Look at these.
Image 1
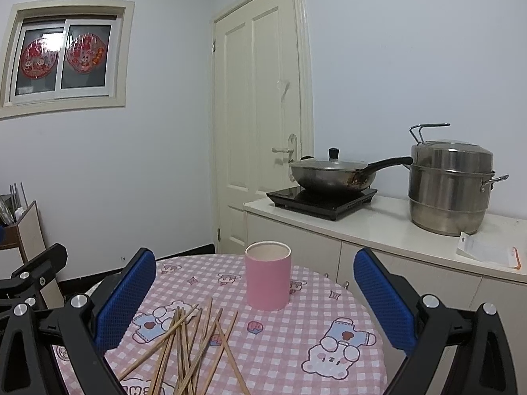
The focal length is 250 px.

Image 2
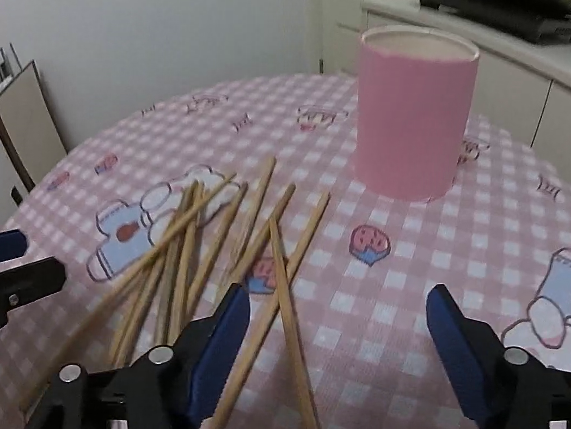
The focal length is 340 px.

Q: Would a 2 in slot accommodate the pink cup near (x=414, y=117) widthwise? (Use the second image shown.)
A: no
